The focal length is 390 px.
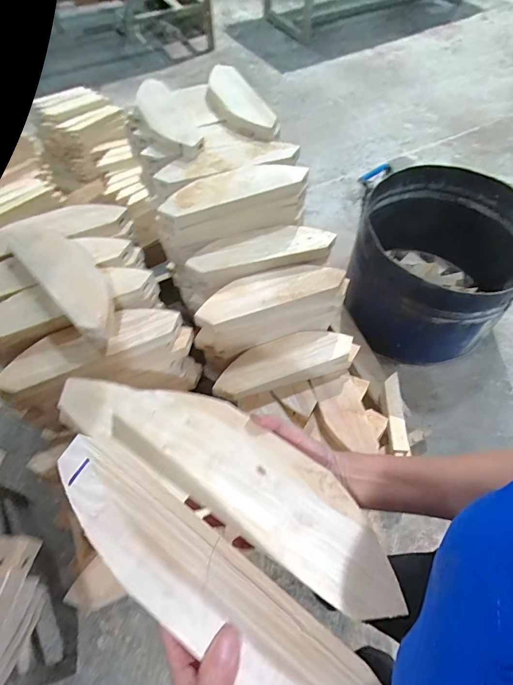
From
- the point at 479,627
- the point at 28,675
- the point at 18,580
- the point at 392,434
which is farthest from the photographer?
the point at 392,434

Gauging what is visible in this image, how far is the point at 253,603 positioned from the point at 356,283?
104.7 cm

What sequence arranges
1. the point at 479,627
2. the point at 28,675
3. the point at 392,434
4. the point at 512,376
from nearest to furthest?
1. the point at 479,627
2. the point at 28,675
3. the point at 392,434
4. the point at 512,376

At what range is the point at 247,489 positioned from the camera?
1.226 feet

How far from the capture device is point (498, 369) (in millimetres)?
1383

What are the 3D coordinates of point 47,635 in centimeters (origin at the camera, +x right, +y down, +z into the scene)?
(-49.5, 69.2, 91.9)

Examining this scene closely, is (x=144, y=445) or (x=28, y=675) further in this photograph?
(x=28, y=675)

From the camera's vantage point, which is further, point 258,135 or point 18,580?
point 258,135

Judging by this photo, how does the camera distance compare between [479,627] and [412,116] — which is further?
[412,116]

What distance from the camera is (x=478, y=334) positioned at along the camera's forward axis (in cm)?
123.8

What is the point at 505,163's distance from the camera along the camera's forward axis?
2.004 m

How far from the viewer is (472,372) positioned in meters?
1.391

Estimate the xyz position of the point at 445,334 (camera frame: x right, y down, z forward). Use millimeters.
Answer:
(594, -27, 1221)

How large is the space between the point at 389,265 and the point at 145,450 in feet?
2.988

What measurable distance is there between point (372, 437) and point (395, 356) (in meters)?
0.624

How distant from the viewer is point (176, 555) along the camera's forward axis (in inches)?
10.96

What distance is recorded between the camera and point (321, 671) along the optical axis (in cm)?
27.2

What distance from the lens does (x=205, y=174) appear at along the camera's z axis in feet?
2.692

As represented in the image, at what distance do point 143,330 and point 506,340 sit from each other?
1.347 meters

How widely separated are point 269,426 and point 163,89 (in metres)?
0.971

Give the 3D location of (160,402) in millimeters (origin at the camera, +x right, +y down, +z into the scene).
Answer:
(-99, 62, 402)

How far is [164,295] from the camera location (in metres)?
1.491

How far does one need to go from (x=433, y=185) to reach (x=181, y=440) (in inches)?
54.24
